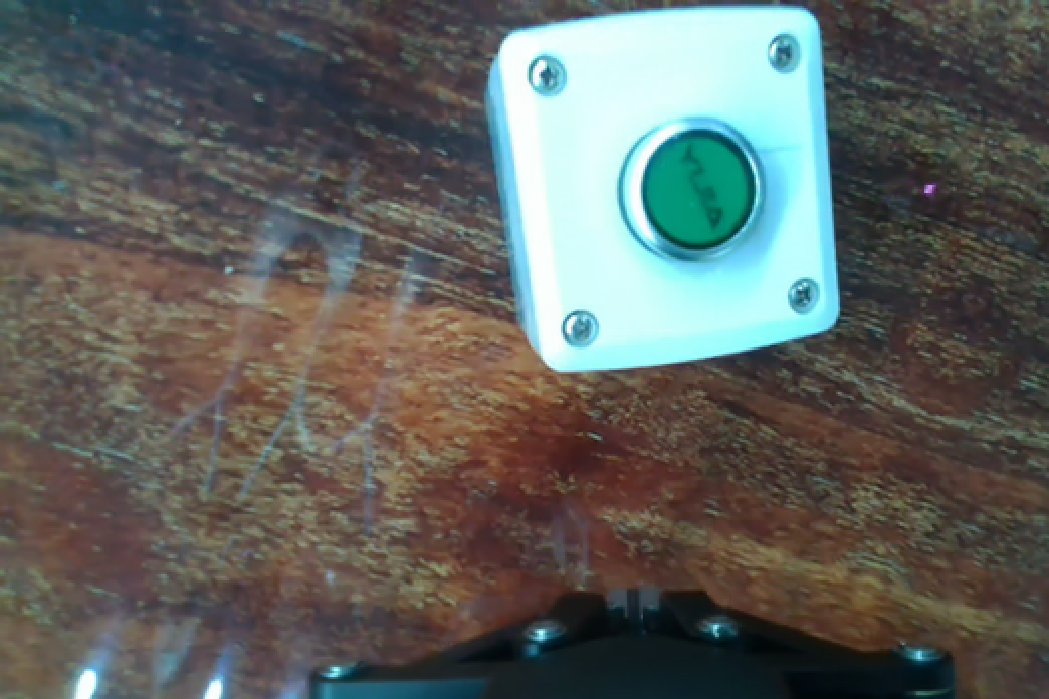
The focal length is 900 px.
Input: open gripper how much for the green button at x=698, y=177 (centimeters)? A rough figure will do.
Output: About 2 cm.
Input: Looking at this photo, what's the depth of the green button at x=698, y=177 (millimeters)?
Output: 184 mm, roughly.
